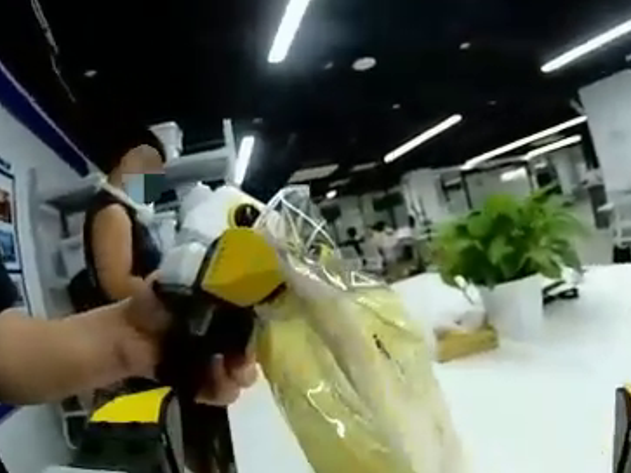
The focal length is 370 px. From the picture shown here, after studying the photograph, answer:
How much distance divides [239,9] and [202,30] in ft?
1.129

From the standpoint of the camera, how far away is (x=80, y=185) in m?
2.145

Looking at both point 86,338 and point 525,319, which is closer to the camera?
point 86,338

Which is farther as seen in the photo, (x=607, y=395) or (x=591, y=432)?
(x=607, y=395)

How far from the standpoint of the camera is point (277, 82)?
342.2 centimetres

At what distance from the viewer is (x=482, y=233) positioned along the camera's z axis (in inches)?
27.31

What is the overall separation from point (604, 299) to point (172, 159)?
2525mm

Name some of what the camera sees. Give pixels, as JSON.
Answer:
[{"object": "potted plant", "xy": [506, 258]}, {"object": "clear plastic bag", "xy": [358, 414]}]

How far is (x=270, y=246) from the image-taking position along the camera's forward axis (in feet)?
0.398

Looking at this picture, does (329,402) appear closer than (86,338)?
Yes

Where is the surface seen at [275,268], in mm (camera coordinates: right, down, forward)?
(-13, 10, 121)

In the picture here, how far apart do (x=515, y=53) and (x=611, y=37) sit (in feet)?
3.678

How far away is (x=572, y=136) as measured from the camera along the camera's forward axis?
430.3cm

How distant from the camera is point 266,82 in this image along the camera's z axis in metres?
3.381

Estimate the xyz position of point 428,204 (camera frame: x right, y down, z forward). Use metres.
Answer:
(1.632, -0.473, 5.153)

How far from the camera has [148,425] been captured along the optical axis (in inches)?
3.40

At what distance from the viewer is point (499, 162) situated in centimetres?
478.9

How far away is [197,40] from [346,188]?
3462 mm
